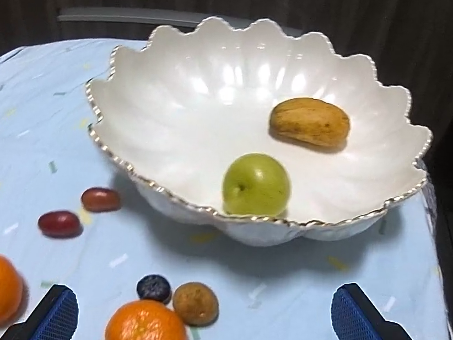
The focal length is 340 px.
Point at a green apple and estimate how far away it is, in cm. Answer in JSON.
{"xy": [255, 185], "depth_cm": 21.9}
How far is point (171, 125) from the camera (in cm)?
31.7
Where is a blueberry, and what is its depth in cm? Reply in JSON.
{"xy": [154, 287], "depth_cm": 20.8}
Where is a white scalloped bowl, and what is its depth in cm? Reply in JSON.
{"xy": [193, 86], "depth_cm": 35.0}
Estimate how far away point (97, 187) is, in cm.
25.6
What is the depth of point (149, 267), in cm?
22.8
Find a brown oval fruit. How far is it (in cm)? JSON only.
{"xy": [309, 122], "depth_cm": 28.7}
